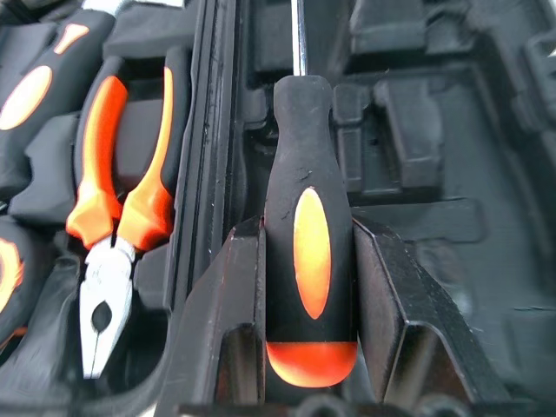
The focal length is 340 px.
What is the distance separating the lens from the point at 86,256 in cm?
14.2

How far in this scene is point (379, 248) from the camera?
0.070 meters

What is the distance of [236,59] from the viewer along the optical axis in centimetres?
16.2

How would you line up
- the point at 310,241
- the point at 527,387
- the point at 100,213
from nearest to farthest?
the point at 310,241 → the point at 527,387 → the point at 100,213

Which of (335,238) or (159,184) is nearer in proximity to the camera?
(335,238)

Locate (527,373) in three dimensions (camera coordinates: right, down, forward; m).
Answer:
(0.084, 0.055, 0.115)

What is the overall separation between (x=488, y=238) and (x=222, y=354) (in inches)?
4.88

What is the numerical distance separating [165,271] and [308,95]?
82 millimetres

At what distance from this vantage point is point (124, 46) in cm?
18.0

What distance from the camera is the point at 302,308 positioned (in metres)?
0.073

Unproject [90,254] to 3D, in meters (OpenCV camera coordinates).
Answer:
(-0.075, 0.018, 0.137)

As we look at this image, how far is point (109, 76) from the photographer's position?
0.171 meters

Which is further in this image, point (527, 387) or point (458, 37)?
point (458, 37)

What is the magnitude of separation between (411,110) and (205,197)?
90 mm

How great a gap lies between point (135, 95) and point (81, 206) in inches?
2.73

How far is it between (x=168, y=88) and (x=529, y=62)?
0.503 ft

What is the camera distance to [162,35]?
17.8cm

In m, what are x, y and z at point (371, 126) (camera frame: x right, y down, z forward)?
(0.040, -0.036, 0.148)

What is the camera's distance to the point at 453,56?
6.45 inches

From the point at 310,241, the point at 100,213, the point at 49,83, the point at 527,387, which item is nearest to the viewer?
the point at 310,241

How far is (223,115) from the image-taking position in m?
0.148

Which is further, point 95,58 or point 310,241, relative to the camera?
point 95,58

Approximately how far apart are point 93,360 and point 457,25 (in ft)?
0.700
